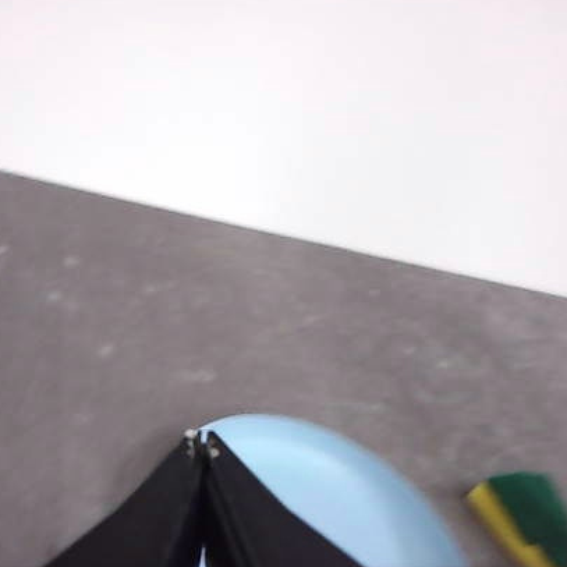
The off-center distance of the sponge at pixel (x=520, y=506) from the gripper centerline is 24 cm to the right.
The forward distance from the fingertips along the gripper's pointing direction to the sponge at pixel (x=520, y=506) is 29 cm.
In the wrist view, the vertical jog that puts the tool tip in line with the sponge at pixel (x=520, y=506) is 22 cm down.
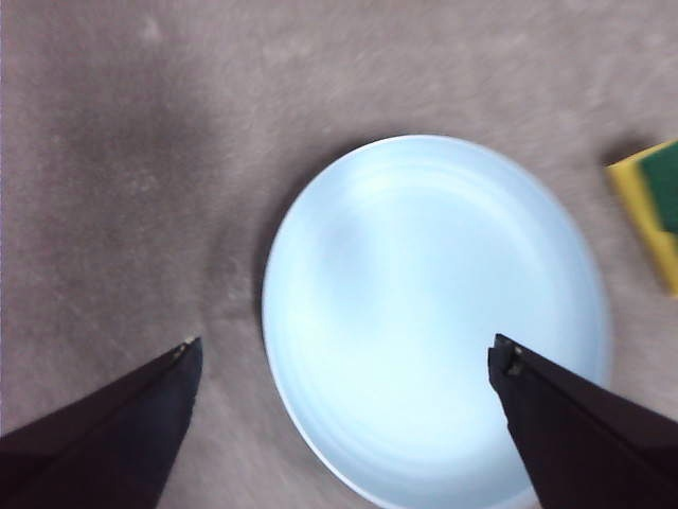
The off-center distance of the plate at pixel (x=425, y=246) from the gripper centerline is 5 cm to the right.
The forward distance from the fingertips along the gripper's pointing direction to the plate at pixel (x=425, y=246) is 16 cm.
